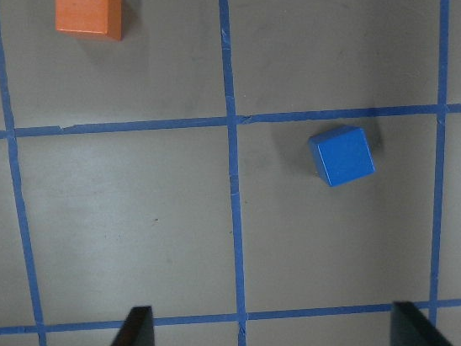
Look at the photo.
(1) Does the blue block lie closer than 0.5 meters to the tips of the claw?
Solution: Yep
